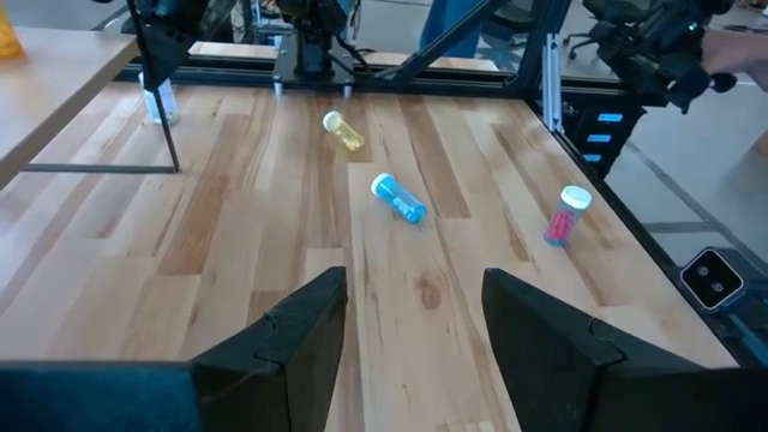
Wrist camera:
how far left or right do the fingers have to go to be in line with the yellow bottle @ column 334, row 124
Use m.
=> The TCP must translate sideways to align with the yellow bottle @ column 334, row 124, by 0.081 meters to the left.
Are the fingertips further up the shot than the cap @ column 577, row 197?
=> Nope.
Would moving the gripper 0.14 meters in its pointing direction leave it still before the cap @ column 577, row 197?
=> yep
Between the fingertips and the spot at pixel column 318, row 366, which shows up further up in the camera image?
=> The fingertips are further up in the camera image.
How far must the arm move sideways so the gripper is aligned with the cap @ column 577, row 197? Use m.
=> The lateral move that lines the hand up with the cap @ column 577, row 197 is 0.174 meters to the right.
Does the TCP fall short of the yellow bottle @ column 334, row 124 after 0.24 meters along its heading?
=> yep
